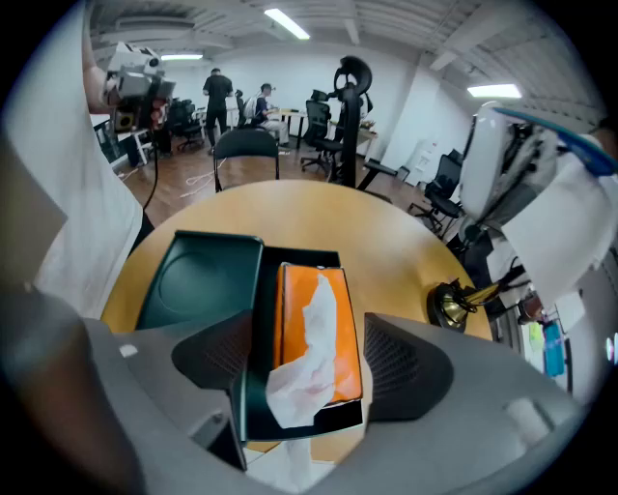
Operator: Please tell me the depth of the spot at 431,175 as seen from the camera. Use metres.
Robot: Maybe 2.688 metres.
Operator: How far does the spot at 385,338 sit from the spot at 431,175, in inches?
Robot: Around 167.1 inches, point to point.
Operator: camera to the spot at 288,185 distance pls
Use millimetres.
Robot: Close to 466 millimetres.
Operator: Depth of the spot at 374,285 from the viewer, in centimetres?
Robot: Maybe 28.2 centimetres.
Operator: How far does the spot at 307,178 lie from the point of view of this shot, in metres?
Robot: The depth is 2.018 metres.
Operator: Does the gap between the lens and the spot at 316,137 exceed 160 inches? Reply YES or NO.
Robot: NO
